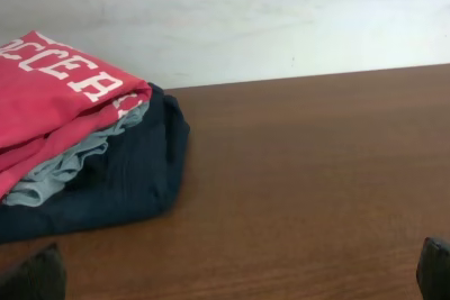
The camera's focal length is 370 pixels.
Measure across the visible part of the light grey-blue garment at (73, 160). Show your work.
Real span ≈ 18.5 cm
Opposite edges: (10, 205), (149, 107)
Span in pixels = √((149 - 10)² + (205 - 107)²) = 170 px
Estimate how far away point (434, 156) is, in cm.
41.3
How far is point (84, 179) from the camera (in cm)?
34.9
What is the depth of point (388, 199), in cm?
35.7
